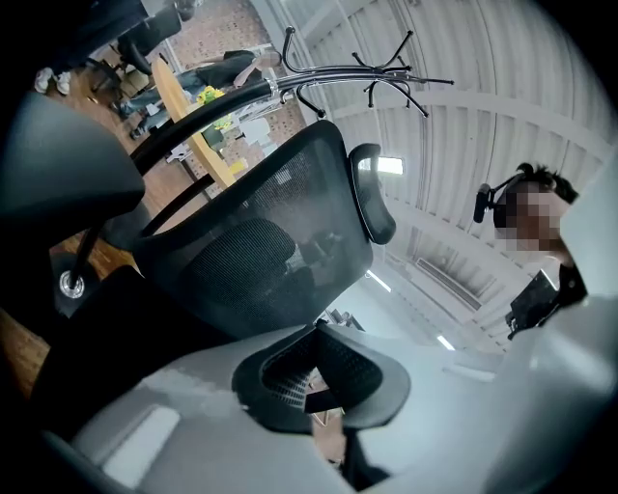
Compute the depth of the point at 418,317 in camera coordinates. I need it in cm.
293.3
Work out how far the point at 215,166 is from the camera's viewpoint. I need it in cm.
43.1
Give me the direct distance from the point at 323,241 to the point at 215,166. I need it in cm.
47.3
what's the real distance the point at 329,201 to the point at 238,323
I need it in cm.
37.8
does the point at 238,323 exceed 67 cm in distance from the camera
no
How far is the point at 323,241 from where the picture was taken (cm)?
38.8
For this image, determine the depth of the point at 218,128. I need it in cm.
42.5
